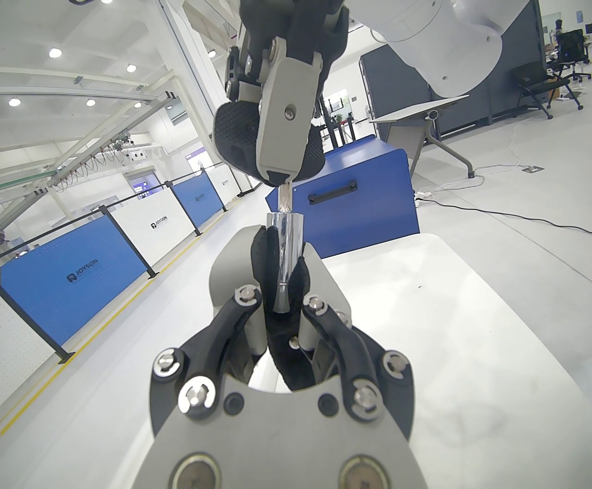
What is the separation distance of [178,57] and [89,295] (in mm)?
4814

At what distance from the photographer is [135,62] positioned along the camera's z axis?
4.441 m

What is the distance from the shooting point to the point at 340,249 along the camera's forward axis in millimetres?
714

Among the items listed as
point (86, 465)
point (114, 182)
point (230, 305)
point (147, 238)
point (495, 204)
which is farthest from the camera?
point (114, 182)

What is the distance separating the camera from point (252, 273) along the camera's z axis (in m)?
0.096

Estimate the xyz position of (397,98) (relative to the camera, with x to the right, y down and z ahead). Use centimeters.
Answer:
(178.6, -232.9, 332.0)

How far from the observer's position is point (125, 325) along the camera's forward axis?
2.246m

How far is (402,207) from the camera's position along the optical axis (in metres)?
0.612

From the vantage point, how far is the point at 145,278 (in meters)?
3.322

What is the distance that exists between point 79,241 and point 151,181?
4157mm

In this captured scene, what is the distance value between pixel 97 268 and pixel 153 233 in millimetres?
1024

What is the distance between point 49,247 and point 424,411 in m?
3.477

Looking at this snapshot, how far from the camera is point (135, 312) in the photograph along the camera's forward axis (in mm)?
2441

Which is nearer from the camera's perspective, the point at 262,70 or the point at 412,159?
the point at 262,70

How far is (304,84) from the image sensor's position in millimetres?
94

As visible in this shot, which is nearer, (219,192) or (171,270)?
(171,270)

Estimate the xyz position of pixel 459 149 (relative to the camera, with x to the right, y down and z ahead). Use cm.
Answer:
(231.2, -129.2, 276.7)

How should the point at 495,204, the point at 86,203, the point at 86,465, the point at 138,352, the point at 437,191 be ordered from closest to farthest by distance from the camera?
the point at 86,465 → the point at 495,204 → the point at 138,352 → the point at 437,191 → the point at 86,203

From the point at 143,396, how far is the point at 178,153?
6.394 metres

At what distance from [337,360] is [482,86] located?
15.692 feet

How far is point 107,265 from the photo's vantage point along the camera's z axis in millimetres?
2823

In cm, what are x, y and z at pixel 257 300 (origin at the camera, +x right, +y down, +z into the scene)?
(-1.0, 2.0, 8.4)

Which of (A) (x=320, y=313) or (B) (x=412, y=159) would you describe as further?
(B) (x=412, y=159)
